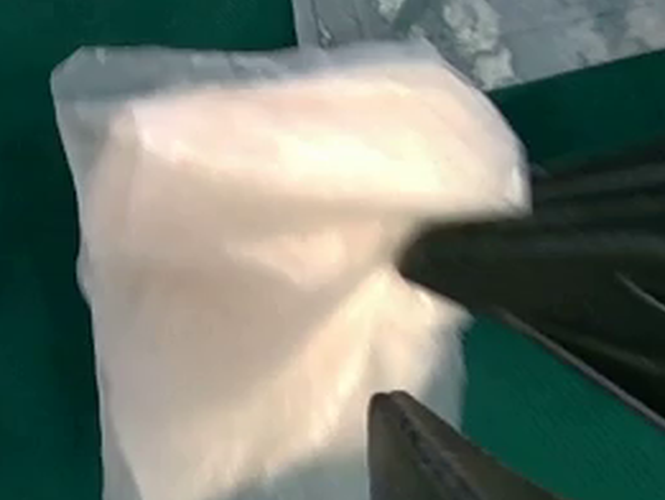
<question>I need to know which of the spot at <615, 447> and the spot at <128, 389> is farther from the camera. Reply in plain English.</question>
<answer>From the camera's viewpoint, the farther of the spot at <615, 447> and the spot at <128, 389> is the spot at <615, 447>.</answer>
<question>What's the camera's distance to the spot at <261, 141>? Reply in plain English.</question>
<answer>From the viewpoint of this photo, the spot at <261, 141> is 154 millimetres away.</answer>
<question>From this vantage point, how far off is the spot at <457, 128>? Reply in plain English.</question>
<answer>The camera is separated from the spot at <457, 128> by 172 millimetres.</answer>
<question>What's the range from the camera to the spot at <403, 16>? Reply in plain English.</question>
<answer>Relative to the camera, the spot at <403, 16> sits at a depth of 232 millimetres.</answer>
<question>Checking: how far is the spot at <126, 281> from my camera right now? Reply in plain English.</question>
<answer>Along the camera's viewing axis, the spot at <126, 281> is 168 millimetres out.</answer>
<question>i need the depth for the spot at <498, 218>
Reply in plain English.</question>
<answer>From the viewpoint of this photo, the spot at <498, 218> is 180 millimetres away.</answer>
